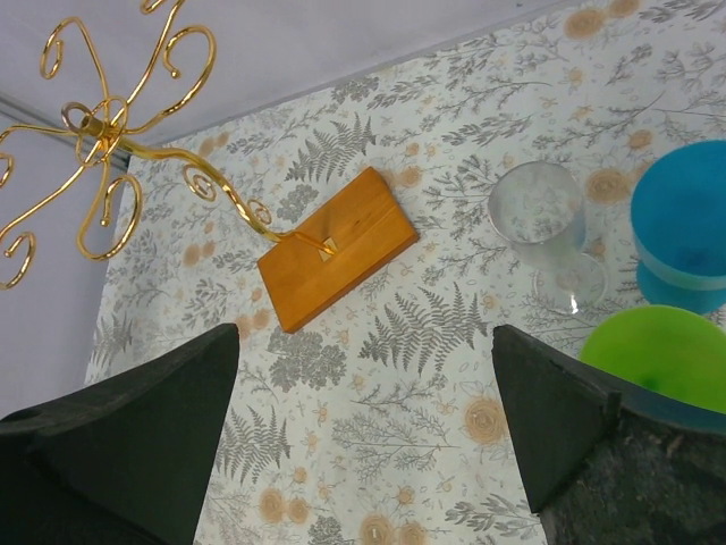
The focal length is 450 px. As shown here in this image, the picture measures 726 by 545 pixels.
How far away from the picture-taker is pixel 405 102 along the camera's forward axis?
595 millimetres

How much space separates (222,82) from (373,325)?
47.0 centimetres

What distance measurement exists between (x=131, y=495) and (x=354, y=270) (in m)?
0.47

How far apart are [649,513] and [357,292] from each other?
494 millimetres

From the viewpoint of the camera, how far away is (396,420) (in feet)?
1.62

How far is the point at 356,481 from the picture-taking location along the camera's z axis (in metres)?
0.50

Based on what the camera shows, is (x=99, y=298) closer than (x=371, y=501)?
No

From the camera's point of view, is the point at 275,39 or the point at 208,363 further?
the point at 275,39

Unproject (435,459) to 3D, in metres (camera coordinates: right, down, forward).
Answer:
(0.071, 0.189, 0.462)

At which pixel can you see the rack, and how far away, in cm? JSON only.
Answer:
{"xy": [108, 126], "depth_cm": 31.6}

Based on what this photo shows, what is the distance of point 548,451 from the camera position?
0.10m

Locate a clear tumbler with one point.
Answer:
(545, 227)

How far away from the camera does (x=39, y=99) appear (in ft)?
2.53

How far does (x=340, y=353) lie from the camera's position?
54.9cm

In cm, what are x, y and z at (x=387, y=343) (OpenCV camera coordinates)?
(2.4, 7.7, 52.1)

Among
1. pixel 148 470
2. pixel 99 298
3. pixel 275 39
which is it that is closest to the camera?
pixel 148 470

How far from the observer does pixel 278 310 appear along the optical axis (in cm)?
59.1

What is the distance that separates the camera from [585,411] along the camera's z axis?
8.6 centimetres

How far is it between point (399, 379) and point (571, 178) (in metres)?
0.31
